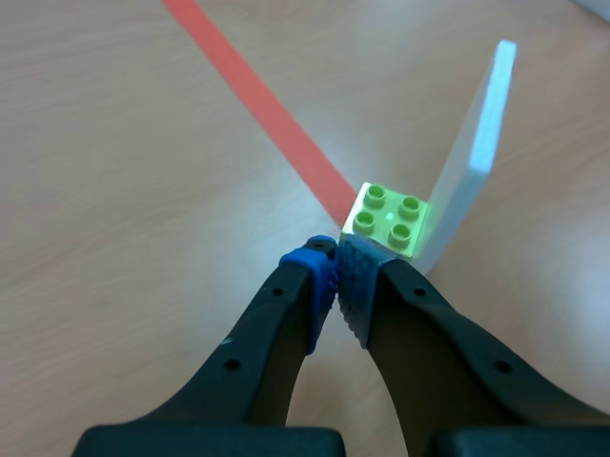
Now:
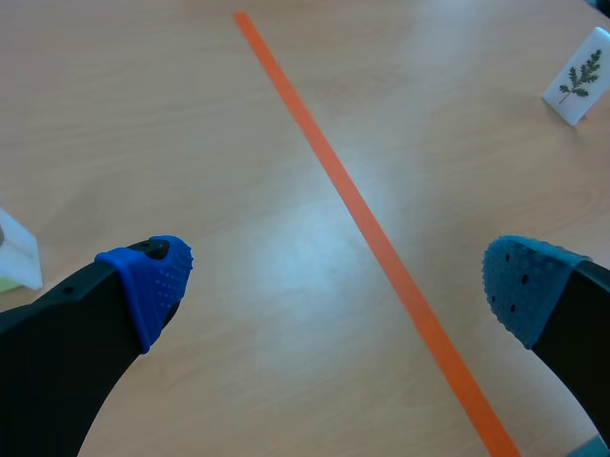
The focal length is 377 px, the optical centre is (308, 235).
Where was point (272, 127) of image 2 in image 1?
[151, 78]
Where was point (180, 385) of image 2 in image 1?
out of view
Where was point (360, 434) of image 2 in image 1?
out of view
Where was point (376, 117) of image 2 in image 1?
[330, 45]
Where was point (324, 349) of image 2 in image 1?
out of view
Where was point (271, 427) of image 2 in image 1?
out of view
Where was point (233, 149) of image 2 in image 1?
[76, 125]
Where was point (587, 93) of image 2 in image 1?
out of view
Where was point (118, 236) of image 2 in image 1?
out of view
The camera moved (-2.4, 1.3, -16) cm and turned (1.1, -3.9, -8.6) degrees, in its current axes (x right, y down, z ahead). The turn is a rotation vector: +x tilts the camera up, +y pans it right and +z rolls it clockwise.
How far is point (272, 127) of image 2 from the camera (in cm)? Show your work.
Same point in image 1: (151, 78)
Lens distortion: small
Corrected for the turn = (151, 78) rotated by (-1.1, 3.9, 8.6) degrees = (205, 71)
Shift in x = 205 - 272 = -67 px
Pixels from centre = 205 - 308 = -103 px
Depth = (focal length * move right - pixels from centre * move ahead) / shift = (377 * (-2.4) - (-103) * (-16)) / (-67) = (-904.8 - 1648) / (-67) = -2552.8 / (-67) = 38.1 cm
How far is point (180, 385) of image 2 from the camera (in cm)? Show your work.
Same point in image 1: out of view, so can't triangulate
Estimated depth ~ 25.5 cm
